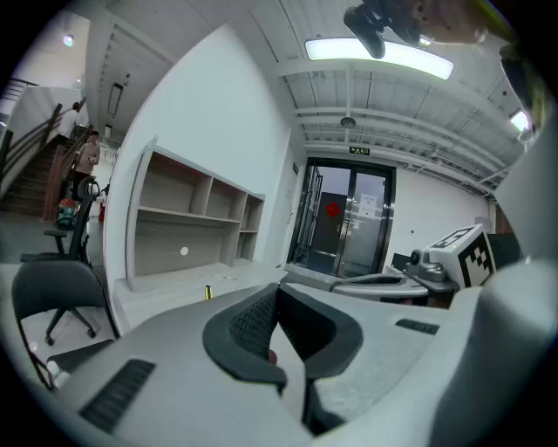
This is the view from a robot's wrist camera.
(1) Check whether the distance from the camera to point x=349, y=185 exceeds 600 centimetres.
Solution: Nope.
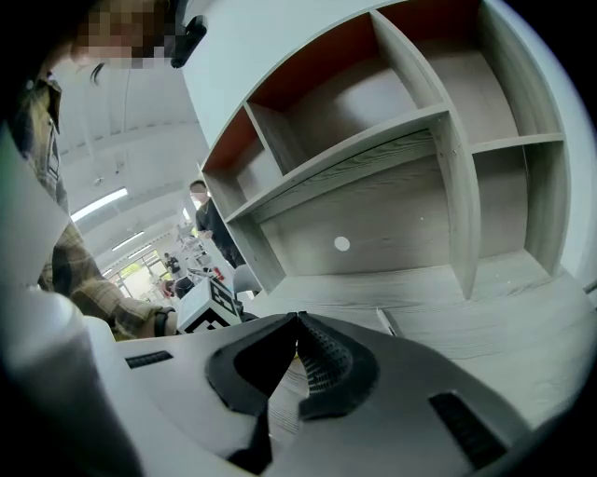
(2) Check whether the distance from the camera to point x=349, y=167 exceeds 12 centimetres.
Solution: Yep.
